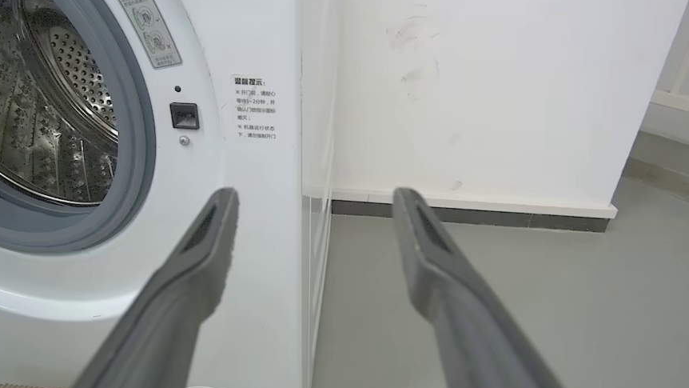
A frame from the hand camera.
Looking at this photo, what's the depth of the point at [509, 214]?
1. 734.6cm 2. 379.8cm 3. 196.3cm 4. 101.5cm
4
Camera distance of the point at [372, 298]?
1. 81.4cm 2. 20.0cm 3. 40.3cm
1
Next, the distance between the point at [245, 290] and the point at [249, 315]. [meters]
0.036m
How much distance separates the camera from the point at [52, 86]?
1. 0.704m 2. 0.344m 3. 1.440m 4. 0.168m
1
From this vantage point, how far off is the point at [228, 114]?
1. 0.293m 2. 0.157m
1
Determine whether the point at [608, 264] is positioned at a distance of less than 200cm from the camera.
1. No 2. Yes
2
